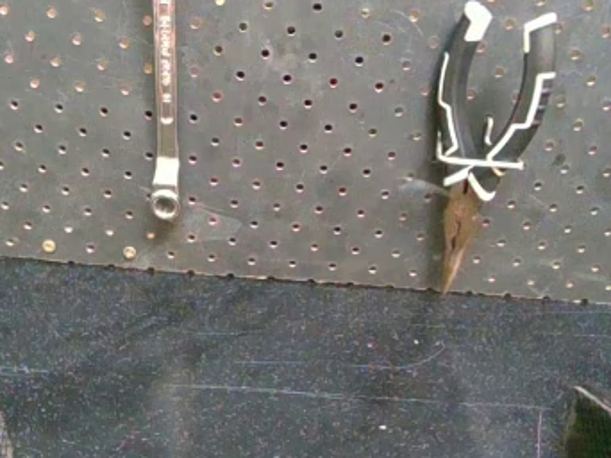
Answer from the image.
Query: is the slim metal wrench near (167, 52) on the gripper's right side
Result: No
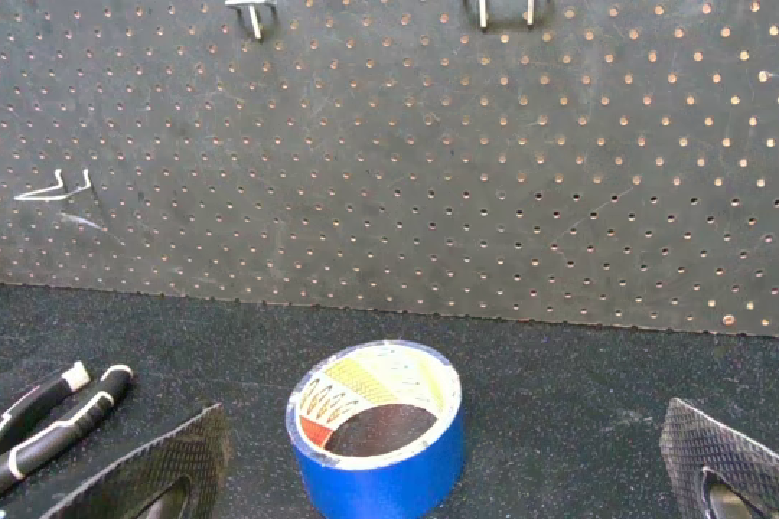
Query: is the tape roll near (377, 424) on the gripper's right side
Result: No
